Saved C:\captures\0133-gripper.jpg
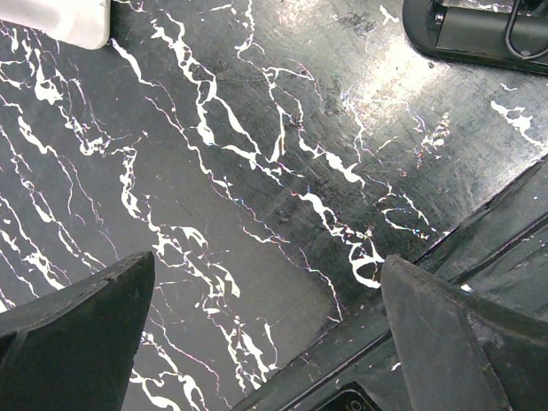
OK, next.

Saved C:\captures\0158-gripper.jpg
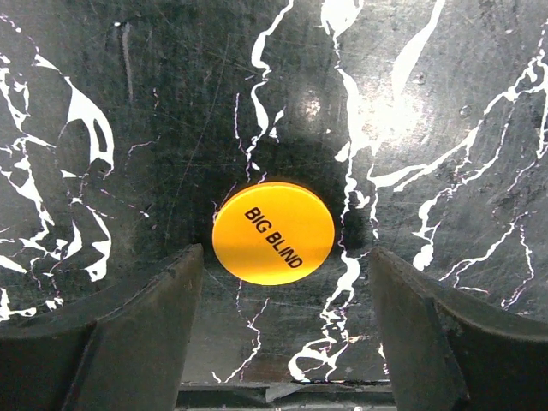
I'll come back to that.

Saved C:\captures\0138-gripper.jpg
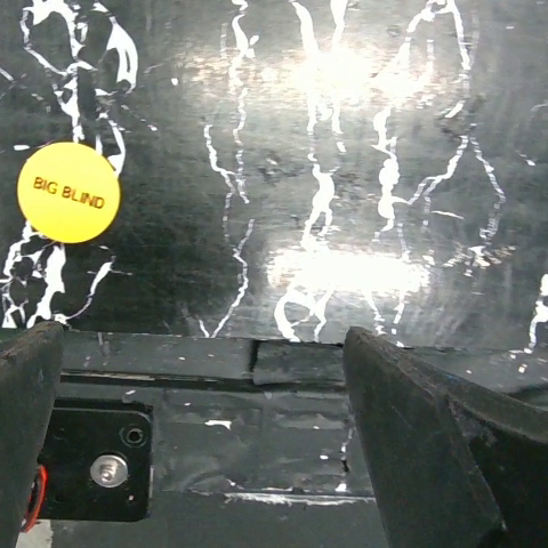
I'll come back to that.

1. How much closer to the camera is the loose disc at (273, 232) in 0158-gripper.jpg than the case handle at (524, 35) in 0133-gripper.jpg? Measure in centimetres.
6.3 cm.
